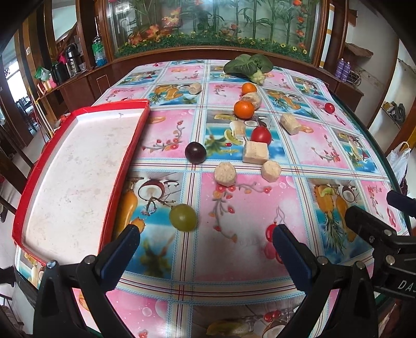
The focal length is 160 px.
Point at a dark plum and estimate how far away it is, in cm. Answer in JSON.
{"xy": [195, 152], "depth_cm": 18.8}
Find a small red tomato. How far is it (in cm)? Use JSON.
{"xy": [329, 107], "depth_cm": 30.2}
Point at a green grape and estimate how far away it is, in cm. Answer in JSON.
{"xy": [182, 216], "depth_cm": 13.9}
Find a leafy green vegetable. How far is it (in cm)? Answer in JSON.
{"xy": [248, 66], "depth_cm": 34.4}
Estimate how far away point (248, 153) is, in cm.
18.1
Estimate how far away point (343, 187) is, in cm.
17.9
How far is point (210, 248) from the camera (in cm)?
14.1
